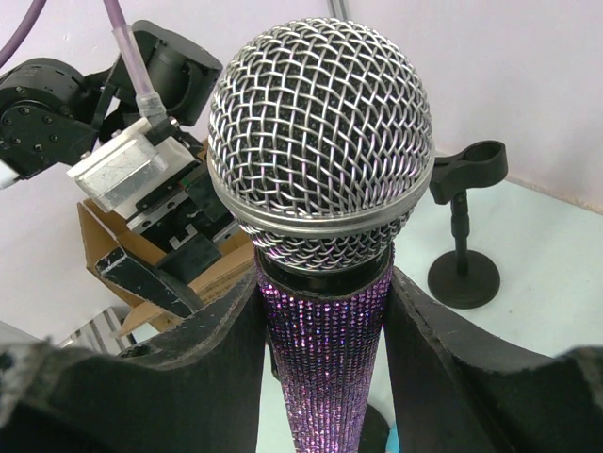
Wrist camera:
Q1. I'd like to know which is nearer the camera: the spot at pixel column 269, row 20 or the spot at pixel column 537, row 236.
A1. the spot at pixel column 537, row 236

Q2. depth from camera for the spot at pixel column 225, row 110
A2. approx. 8.1 centimeters

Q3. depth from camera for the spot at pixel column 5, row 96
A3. approx. 27.5 centimeters

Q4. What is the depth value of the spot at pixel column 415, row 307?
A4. approx. 9.9 centimeters

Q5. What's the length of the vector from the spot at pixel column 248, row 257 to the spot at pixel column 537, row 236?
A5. approx. 48.1 centimeters

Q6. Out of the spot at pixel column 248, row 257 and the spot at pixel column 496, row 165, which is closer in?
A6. the spot at pixel column 496, row 165

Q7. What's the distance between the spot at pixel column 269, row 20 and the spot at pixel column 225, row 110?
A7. approx. 81.5 centimeters

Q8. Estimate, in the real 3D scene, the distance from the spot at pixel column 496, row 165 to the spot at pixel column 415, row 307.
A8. approx. 42.4 centimeters

